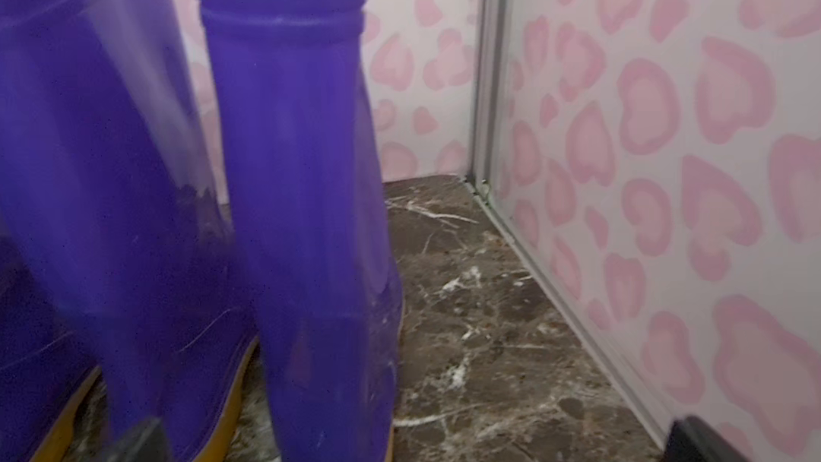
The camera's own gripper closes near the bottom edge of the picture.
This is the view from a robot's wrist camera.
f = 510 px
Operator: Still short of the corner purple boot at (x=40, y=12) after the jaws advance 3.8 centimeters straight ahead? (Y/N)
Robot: Y
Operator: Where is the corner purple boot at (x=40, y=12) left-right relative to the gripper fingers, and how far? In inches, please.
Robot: left 4.5 inches
